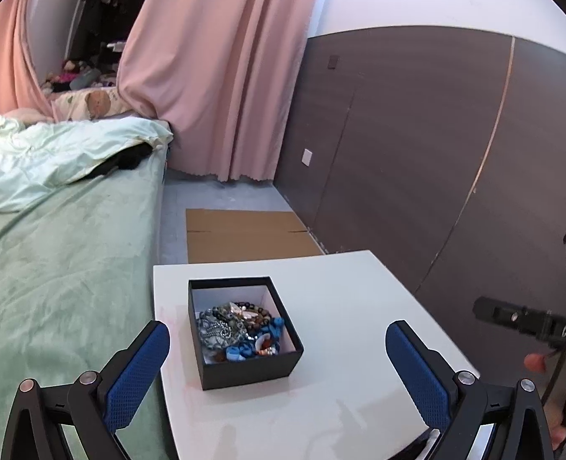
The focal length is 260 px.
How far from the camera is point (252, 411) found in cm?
21.4

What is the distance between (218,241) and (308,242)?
47.5cm

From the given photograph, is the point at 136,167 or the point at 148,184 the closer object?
the point at 148,184

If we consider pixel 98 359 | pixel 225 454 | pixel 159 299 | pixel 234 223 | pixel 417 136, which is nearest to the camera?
pixel 225 454

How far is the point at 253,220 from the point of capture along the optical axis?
1.44 m

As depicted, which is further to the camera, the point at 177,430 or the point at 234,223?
the point at 234,223

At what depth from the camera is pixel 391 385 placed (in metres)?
0.27

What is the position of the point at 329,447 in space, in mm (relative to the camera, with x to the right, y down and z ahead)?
(49, 219, 190)

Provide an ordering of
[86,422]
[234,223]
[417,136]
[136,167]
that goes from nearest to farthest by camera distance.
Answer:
[86,422] < [136,167] < [417,136] < [234,223]

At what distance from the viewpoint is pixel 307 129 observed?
1.49m

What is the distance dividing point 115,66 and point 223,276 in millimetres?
2691

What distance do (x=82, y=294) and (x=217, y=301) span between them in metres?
0.20

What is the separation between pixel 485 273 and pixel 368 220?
1.796ft

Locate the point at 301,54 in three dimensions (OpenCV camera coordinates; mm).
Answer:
(131, -1185, 1449)

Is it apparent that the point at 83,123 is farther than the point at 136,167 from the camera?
Yes

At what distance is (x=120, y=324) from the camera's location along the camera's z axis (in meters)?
0.26

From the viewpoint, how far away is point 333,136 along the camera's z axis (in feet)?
4.13

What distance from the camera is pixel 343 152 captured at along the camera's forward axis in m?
1.18

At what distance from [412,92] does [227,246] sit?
1.03 metres

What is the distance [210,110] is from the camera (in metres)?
1.44

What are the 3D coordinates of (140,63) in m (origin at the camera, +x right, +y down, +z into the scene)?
(-0.798, -0.972, 1.089)

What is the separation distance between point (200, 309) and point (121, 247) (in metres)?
0.20

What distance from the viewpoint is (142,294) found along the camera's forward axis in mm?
315
